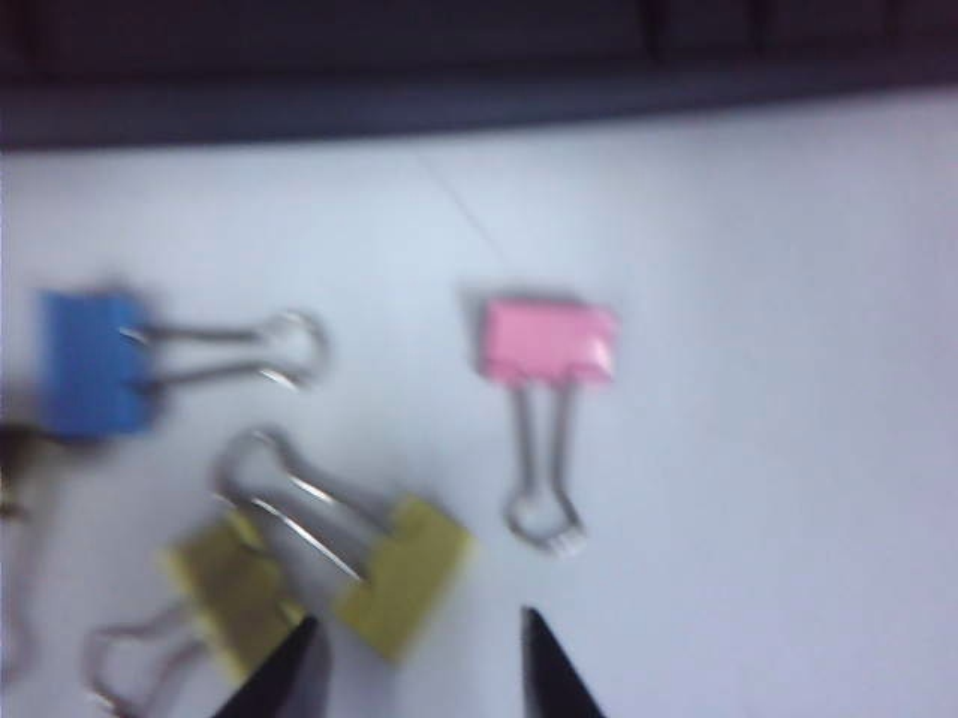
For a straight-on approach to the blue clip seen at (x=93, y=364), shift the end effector 6.1 centimetres to the left and 2.0 centimetres up.
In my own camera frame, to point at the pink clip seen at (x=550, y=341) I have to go up.
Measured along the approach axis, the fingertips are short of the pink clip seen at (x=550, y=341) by 5.6 centimetres.
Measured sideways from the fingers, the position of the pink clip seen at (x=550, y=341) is 2.0 centimetres to the right.
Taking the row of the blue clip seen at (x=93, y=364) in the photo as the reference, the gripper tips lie below it.
